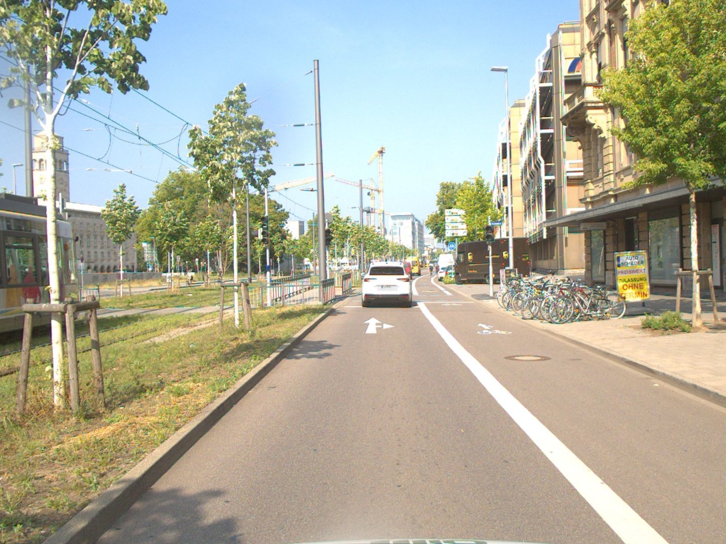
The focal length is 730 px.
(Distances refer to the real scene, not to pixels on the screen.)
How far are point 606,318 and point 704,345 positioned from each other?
6277 mm

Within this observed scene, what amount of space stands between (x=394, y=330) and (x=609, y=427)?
1054 centimetres

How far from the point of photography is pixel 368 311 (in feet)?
79.4

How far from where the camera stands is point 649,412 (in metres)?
7.72

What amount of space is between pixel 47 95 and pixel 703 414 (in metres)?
7.52

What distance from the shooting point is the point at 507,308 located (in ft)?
79.1

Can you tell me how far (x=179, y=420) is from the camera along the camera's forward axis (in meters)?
6.79

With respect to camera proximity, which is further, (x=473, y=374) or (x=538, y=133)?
(x=538, y=133)

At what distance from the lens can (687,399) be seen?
8346mm

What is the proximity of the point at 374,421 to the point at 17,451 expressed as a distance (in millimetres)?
3160

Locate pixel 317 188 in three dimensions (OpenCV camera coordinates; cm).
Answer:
(-191, -337, 3100)

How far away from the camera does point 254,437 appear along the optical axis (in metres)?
6.62

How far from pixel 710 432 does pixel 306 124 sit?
26055mm

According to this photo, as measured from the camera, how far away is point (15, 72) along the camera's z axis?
7.09 metres

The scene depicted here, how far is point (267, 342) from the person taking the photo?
45.2ft

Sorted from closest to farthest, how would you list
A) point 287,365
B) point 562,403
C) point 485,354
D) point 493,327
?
1. point 562,403
2. point 287,365
3. point 485,354
4. point 493,327

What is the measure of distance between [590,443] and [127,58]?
5.86 metres

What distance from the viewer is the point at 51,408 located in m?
7.33

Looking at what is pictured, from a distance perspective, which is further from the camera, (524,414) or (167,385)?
(167,385)

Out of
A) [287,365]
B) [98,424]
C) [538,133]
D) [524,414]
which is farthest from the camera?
[538,133]

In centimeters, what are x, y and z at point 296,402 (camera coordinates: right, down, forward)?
(-73, 138, 819)

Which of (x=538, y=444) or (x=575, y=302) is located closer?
(x=538, y=444)

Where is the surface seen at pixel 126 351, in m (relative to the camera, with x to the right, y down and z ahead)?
(-4.52, 1.46, 14.24)
